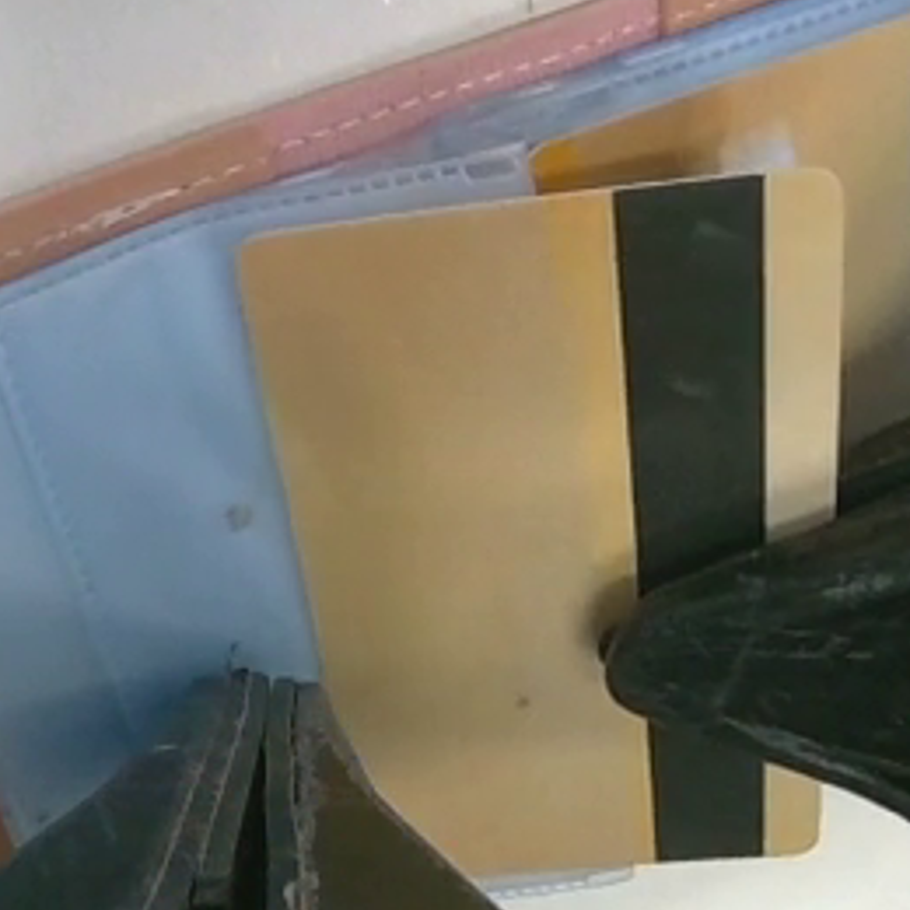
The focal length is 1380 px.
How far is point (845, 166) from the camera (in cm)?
14.3
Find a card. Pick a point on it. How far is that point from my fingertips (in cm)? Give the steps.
Where the fingertips would meet: at (263, 694), depth ≈ 15.0 cm
Card: at (558, 400), depth ≈ 13.1 cm
Forward = object depth − fingertip depth = 13.1 − 15.0 = -1.9 cm
Right of the fingertips ≈ 2.9 cm
Down from the fingertips ≈ -3.0 cm
Total distance = √(forward² + right² + down²) = √((-1.9)² + 2.9² + (-3.0)²) = 4.6 cm
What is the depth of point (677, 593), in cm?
13.7
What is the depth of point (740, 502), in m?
0.14
